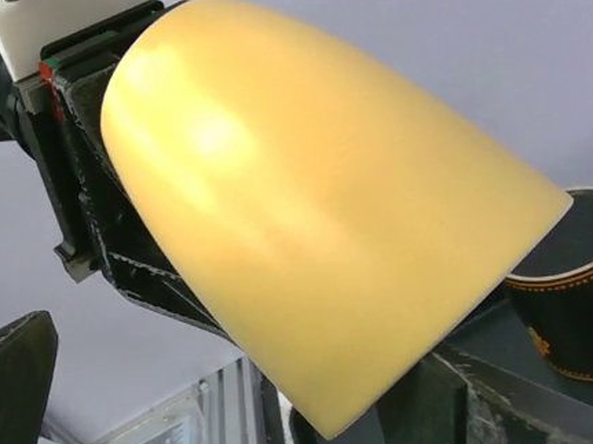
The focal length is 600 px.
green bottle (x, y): No green bottle in view.
the spot at pixel (402,294) distance to camera: 102 mm.
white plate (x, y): Can't see any white plate.
